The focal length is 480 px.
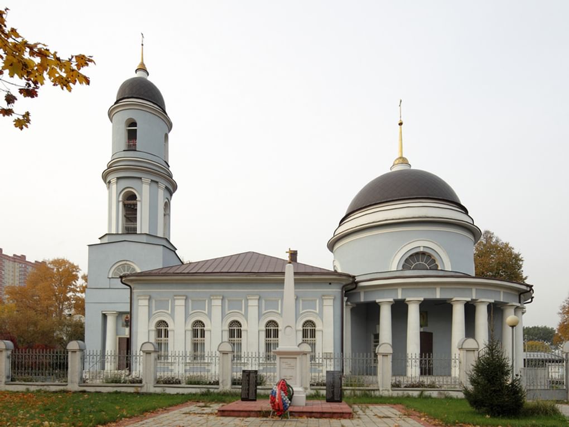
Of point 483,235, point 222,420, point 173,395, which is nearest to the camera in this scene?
point 222,420

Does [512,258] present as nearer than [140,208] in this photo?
No

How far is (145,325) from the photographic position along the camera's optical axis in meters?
20.4

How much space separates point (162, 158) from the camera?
25.5 meters

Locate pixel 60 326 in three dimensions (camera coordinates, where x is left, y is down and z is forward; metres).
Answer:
(15.44, 7.81, 33.22)

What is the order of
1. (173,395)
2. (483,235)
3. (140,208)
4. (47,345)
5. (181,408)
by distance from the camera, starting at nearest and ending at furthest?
(181,408)
(173,395)
(140,208)
(47,345)
(483,235)

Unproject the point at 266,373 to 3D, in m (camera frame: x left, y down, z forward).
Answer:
(0.71, 6.44, 19.45)

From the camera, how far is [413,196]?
24.1 meters

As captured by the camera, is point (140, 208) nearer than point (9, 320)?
Yes

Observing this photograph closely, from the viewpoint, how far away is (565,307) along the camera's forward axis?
37.2 m

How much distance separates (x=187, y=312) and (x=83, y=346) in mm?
4609

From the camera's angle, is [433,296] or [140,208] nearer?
[433,296]

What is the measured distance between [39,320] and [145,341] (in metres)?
16.9

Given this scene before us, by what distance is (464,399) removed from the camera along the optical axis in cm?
1524

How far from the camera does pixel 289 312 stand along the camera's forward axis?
13.1m

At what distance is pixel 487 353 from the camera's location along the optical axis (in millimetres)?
12383

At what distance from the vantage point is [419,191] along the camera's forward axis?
79.4 ft

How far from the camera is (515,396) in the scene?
1170cm

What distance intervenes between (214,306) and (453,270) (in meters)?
11.3

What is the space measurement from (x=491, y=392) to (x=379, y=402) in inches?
151

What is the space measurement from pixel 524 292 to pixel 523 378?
5.60 m

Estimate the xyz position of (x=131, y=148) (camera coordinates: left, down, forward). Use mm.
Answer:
(7859, -3321, 24734)

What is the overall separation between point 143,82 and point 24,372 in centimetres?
1520
